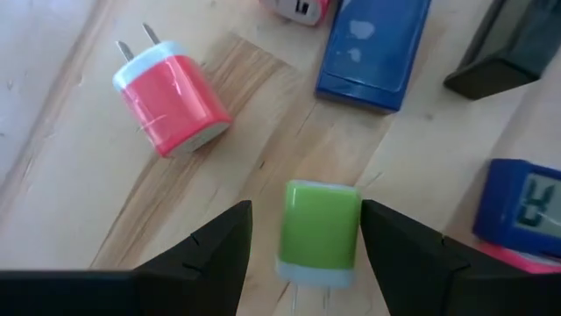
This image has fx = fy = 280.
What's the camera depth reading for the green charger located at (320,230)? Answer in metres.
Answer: Looks like 0.096 meters.
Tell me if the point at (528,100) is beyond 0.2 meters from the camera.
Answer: No
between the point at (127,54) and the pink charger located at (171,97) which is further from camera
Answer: Looks like the point at (127,54).
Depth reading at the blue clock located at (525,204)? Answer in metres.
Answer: The camera is 0.108 meters from the blue clock located at (525,204).
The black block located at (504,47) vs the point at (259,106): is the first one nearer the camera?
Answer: Yes
